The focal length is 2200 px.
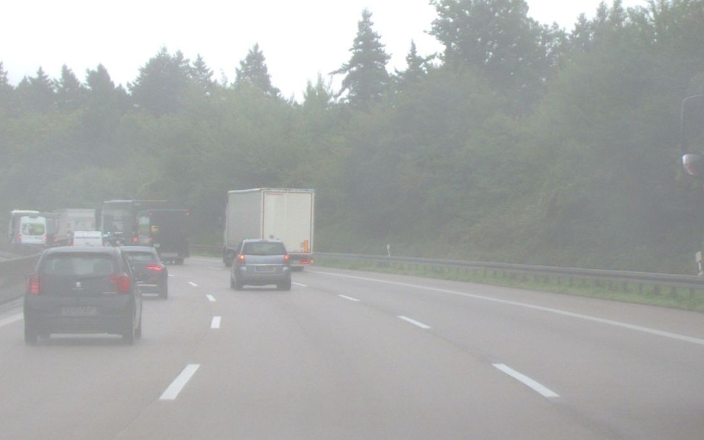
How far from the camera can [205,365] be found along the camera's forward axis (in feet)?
85.2

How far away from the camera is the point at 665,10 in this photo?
75239 millimetres

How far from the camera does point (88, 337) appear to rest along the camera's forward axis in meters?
30.7

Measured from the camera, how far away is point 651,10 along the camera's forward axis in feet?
247
